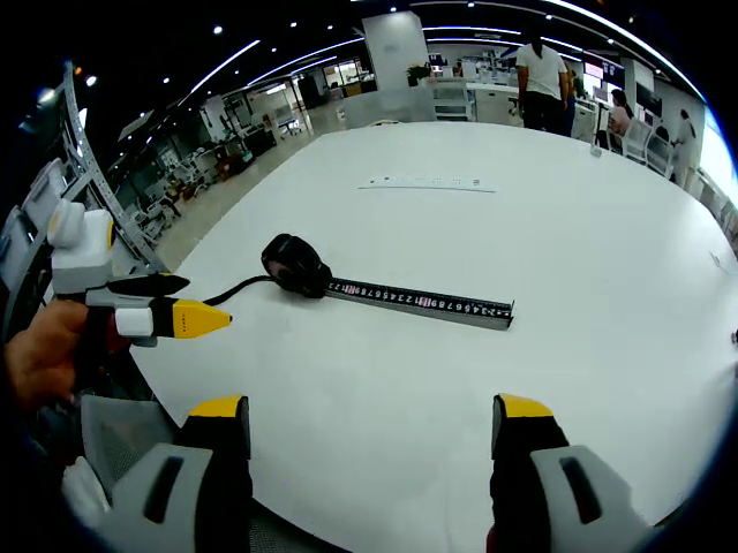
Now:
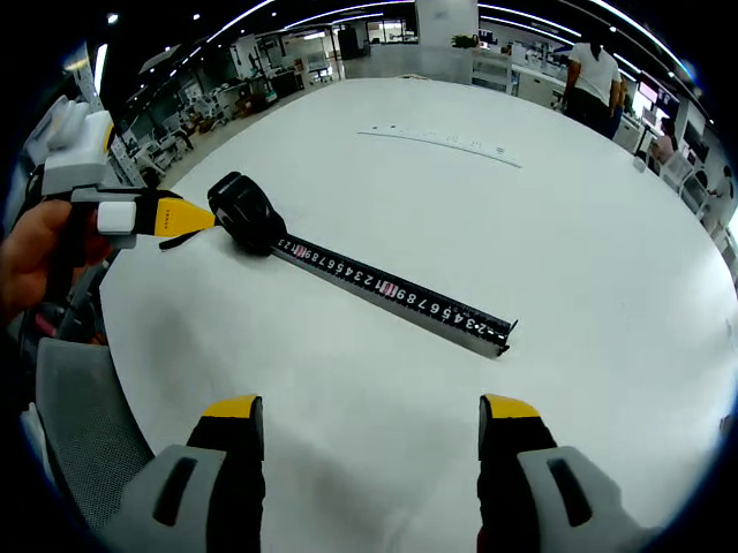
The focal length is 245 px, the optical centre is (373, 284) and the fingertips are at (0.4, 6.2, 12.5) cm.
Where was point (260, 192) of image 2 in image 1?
[310, 248]
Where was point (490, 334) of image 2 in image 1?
[499, 314]
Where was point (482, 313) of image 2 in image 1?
[490, 302]
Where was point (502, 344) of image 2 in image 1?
[508, 317]
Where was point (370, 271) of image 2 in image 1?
[409, 292]
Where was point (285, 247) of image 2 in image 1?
[336, 288]
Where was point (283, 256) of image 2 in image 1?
[335, 295]
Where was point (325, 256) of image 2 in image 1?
[372, 289]
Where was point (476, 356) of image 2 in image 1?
[490, 331]
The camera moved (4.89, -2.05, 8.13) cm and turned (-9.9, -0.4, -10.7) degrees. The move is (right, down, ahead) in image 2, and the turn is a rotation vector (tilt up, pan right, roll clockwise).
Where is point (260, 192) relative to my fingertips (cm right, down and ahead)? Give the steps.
Same point in image 1: (310, 248)
Lens distortion: too large to triangulate
Depth by eye ≈ 21.1 cm
Right of the camera ≈ -11.2 cm
Down from the camera ≈ -9.0 cm
Offset = (right, down, depth) − fingertips = (-11.2, -9.0, 21.1) − (0.4, 6.2, 12.5) = (-11.6, -15.2, 8.6) cm
Is that point where the fingertips would close? no
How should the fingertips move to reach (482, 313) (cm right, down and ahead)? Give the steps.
Same point in image 1: (490, 302)
Lens distortion: too large to triangulate
Depth by eye ≈ 17.1 cm
Right of the camera ≈ 8.2 cm
Down from the camera ≈ 2.2 cm
Offset = (right, down, depth) − fingertips = (8.2, 2.2, 17.1) − (0.4, 6.2, 12.5) = (7.8, -4.0, 4.6) cm
Is that point where the fingertips would close? no
